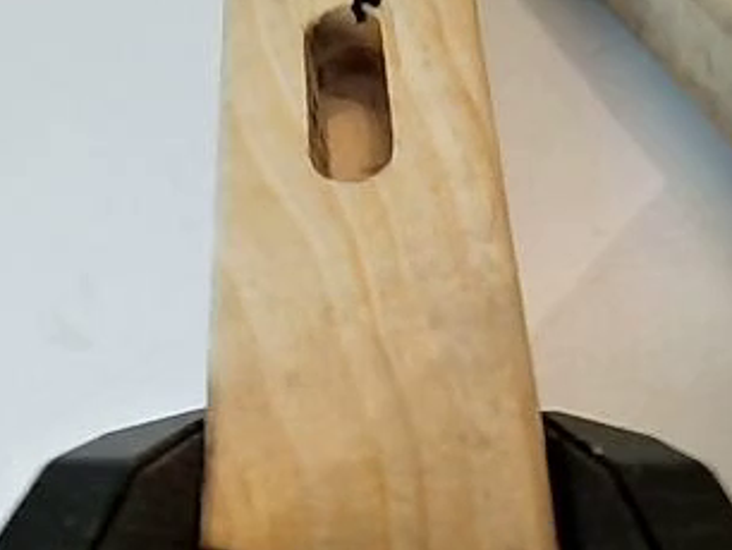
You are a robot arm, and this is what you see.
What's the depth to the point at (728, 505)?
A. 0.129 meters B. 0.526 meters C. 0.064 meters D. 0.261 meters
C.
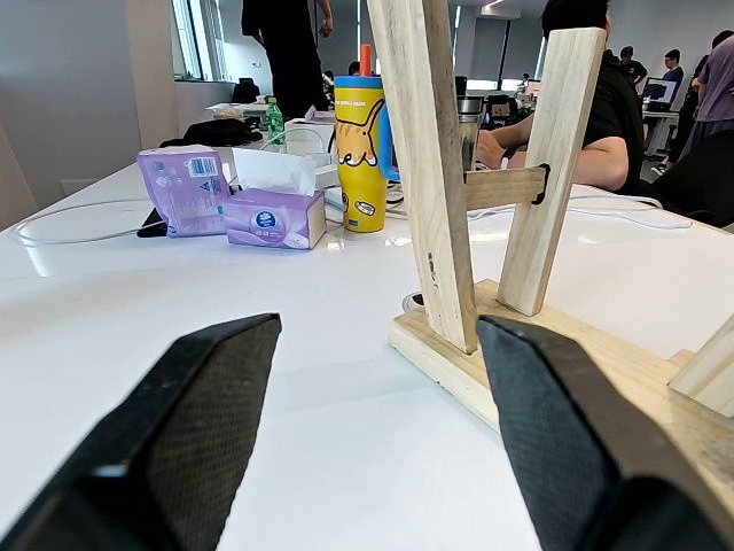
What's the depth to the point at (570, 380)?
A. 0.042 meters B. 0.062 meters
B.
